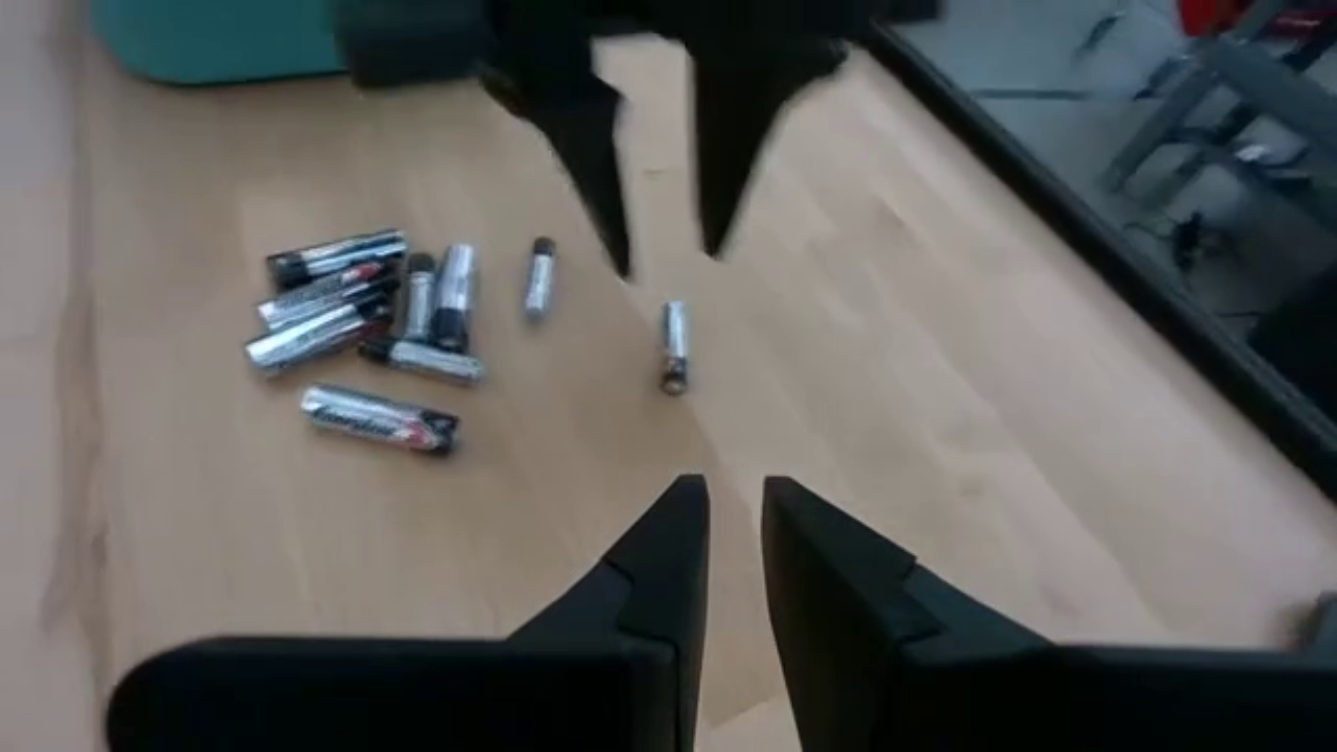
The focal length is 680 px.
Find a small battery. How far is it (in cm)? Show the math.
Location: (410, 427)
Edge pixels: (301, 399), (453, 437)
Size in the image = √((453 - 301)² + (437 - 399)²) = 157 px
True size ≈ 5.1 cm
Depth = focal length · true size / size in the image = 680 · 5.1 / 157 = 22.1 cm
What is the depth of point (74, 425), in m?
0.20
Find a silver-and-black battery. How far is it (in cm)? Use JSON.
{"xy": [675, 310], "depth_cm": 29.6}
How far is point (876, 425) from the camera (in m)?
0.29
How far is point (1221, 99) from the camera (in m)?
2.58
